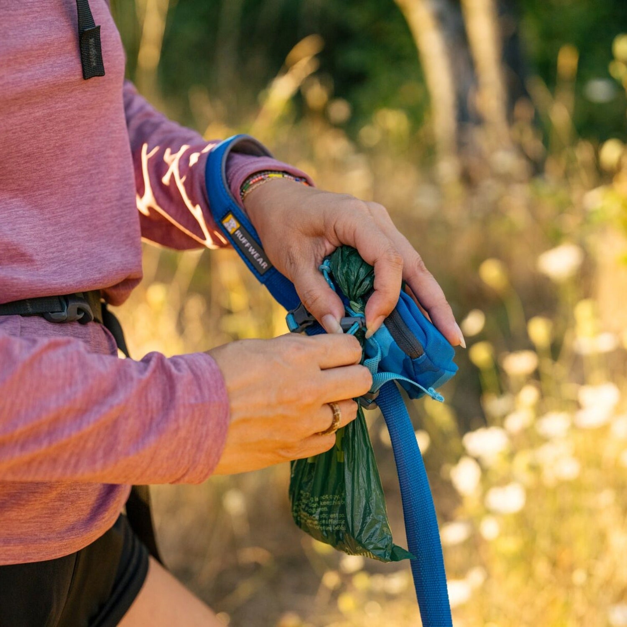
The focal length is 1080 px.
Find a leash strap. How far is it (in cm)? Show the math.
Position in the image: (386, 398)
Endpoints: (213, 150), (450, 624)
Size in pixels = √((450 - 213)² + (624 - 150)²) = 530 px
Actual size ≈ 34.9 cm
Distance = focal length · actual size / size in pixels = 1080 · 34.9 / 530 = 71.1 cm
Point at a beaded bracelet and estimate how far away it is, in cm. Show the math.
Position in the image: (264, 179)
Endpoints: (239, 188), (306, 179)
Size in pixels = √((306 - 239)² + (188 - 179)²) = 68 px
Actual size ≈ 5.0 cm
Distance = focal length · actual size / size in pixels = 1080 · 5.0 / 68 = 79.4 cm
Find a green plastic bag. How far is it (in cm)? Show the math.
Position in the image: (350, 465)
Endpoints: (345, 550), (347, 246)
Size in pixels = √((347 - 345)² + (550 - 246)²) = 304 px
Actual size ≈ 20.6 cm
Distance = focal length · actual size / size in pixels = 1080 · 20.6 / 304 = 73.2 cm
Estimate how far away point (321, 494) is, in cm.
74.6
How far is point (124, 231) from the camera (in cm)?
75.1
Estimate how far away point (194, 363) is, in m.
0.618
